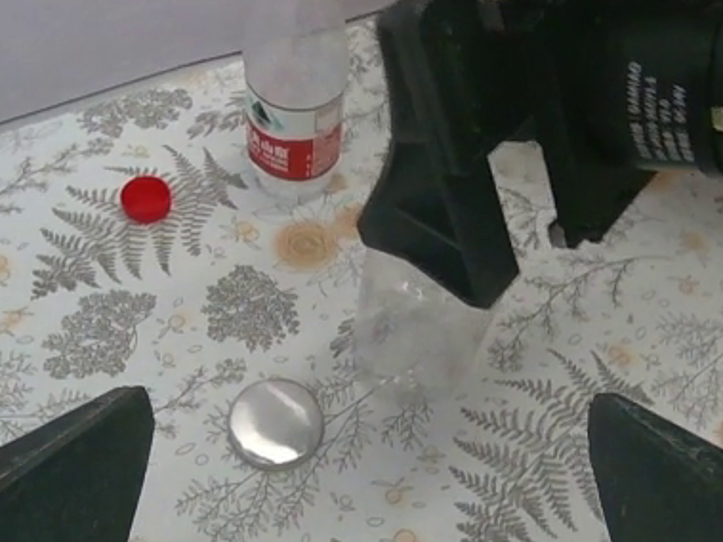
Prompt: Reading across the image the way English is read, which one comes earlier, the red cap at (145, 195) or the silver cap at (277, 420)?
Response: the red cap

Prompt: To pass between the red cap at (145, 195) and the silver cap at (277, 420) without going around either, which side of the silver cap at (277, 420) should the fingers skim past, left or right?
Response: left

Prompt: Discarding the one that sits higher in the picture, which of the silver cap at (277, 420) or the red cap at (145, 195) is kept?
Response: the silver cap

